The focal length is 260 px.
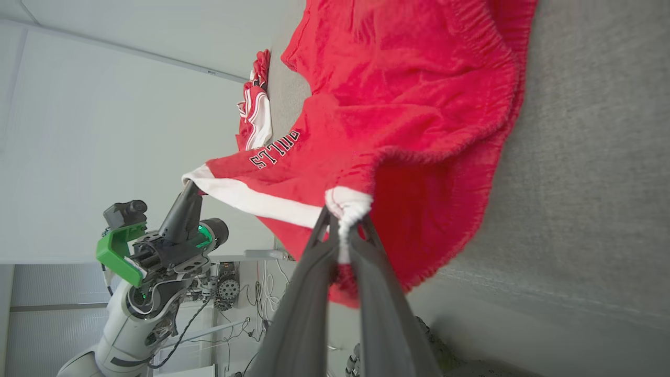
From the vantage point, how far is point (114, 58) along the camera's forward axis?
1035 millimetres

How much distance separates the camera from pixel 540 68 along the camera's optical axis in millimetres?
103

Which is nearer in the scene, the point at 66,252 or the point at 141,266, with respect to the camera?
the point at 141,266

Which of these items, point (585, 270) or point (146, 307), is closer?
point (585, 270)

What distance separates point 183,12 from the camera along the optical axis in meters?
0.883

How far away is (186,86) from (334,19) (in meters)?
1.189

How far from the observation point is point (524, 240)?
0.125m

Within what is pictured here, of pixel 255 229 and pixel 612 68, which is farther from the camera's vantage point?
pixel 255 229

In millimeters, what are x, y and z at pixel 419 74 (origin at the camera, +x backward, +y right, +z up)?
(-155, 51, 68)

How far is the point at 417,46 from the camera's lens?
0.151 meters

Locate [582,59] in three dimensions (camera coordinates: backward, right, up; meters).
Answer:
(-0.090, 0.091, 0.047)

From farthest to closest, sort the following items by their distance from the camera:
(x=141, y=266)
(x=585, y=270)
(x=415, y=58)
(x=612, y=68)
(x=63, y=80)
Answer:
1. (x=63, y=80)
2. (x=141, y=266)
3. (x=415, y=58)
4. (x=585, y=270)
5. (x=612, y=68)

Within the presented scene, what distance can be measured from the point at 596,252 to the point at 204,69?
1.437 meters

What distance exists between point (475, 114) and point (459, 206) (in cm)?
4.6

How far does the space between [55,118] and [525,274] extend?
1496 mm

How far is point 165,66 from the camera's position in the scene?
1.123m

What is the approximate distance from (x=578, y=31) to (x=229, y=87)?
4.624 ft

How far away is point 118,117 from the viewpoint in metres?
1.057

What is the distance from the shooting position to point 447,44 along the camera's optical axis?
135 millimetres

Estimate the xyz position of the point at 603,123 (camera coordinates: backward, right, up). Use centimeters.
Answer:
(-8.8, 9.6, 2.3)

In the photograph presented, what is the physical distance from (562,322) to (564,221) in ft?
0.179

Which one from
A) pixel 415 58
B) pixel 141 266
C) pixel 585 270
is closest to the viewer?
pixel 585 270

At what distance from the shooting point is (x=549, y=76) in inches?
3.94
